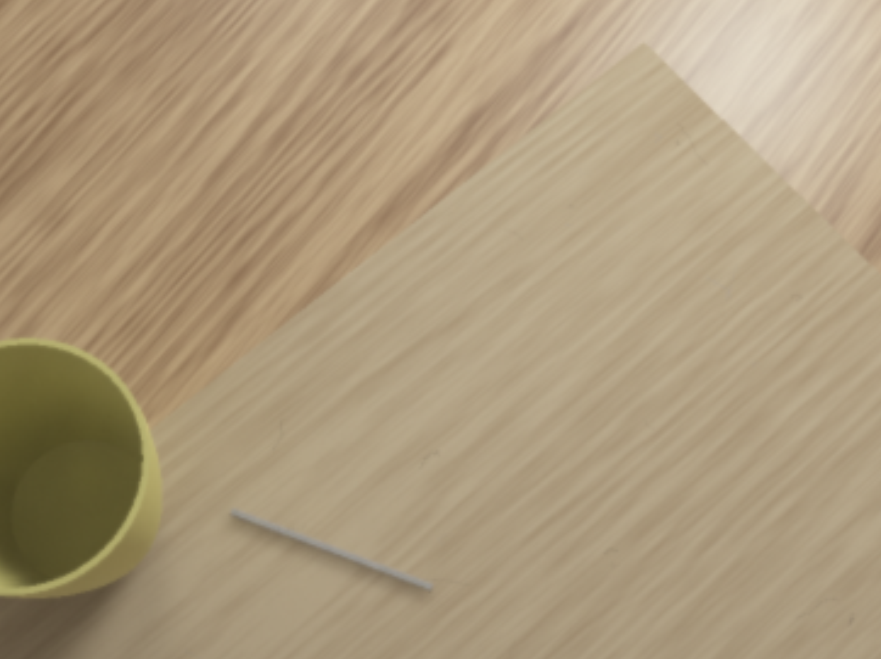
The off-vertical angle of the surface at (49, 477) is 90 degrees.
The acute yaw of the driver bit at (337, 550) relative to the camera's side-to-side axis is 20 degrees.
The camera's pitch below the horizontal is 71 degrees.
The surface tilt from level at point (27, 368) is 85 degrees.
